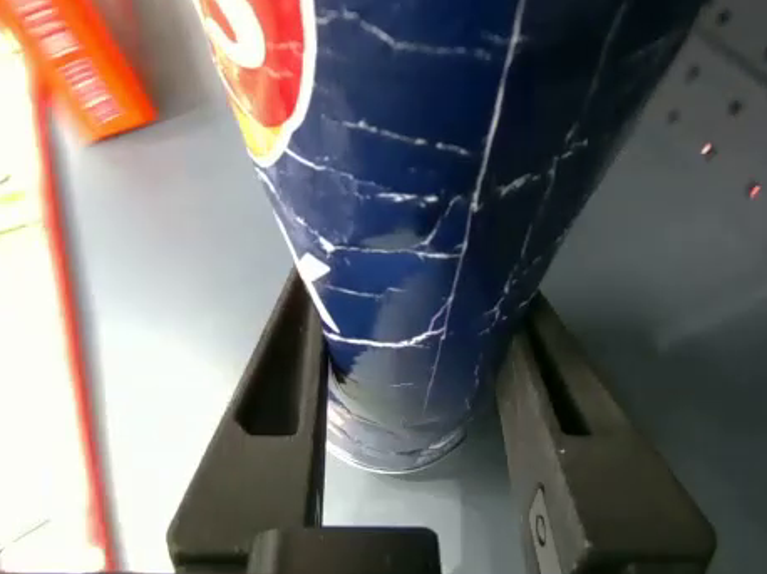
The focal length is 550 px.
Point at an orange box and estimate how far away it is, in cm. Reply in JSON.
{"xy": [51, 19], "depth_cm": 26.2}
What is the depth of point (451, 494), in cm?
20.3
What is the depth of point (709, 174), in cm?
25.6
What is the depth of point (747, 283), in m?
0.227
